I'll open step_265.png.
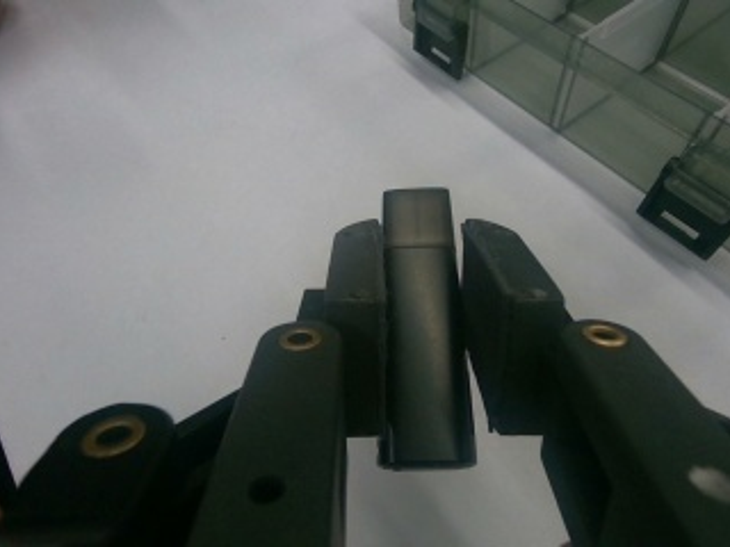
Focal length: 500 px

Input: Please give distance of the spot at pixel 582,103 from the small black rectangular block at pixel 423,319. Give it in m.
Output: 0.115
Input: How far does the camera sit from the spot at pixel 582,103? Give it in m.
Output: 0.165
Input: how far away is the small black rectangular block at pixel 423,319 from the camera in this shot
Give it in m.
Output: 0.096
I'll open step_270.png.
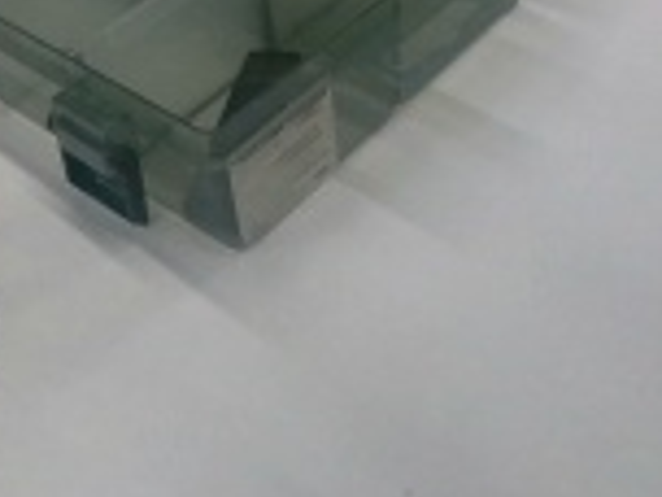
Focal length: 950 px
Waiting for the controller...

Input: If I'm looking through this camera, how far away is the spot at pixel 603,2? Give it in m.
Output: 0.283
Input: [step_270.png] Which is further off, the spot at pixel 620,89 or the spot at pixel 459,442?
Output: spot at pixel 620,89
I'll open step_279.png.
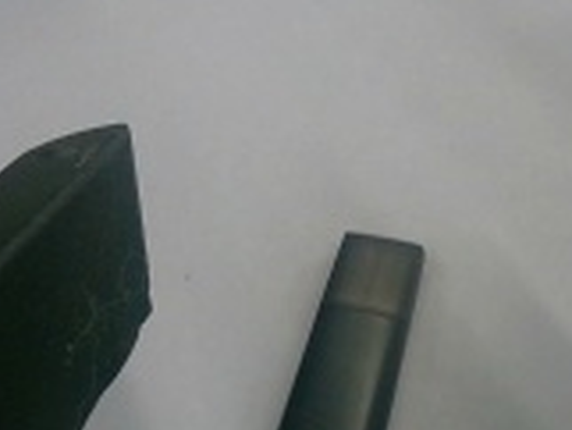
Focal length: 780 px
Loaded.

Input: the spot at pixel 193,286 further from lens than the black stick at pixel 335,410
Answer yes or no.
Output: Yes.
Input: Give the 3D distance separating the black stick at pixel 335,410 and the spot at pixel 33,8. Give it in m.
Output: 0.135
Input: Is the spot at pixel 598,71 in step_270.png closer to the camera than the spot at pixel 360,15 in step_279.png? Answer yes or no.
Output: No.
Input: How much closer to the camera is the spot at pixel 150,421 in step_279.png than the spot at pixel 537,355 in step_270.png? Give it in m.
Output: 0.063
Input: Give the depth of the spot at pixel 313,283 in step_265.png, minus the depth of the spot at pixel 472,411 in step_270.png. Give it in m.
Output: -0.030
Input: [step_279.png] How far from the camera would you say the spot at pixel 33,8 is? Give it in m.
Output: 0.204
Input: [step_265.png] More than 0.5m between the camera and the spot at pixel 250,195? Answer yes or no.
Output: No.
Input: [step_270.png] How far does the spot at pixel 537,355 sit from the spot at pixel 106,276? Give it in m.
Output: 0.102
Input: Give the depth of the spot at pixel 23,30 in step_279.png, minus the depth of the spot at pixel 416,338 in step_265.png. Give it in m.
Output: 0.106
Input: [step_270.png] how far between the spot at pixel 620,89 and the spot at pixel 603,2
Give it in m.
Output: 0.041
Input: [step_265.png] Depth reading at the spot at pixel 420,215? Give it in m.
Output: 0.109
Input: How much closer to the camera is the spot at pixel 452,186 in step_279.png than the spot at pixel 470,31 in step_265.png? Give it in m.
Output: 0.030
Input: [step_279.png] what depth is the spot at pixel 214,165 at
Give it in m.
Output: 0.169
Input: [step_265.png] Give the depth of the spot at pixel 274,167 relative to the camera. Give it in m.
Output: 0.195
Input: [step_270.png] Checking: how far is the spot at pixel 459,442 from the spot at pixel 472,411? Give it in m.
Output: 0.007
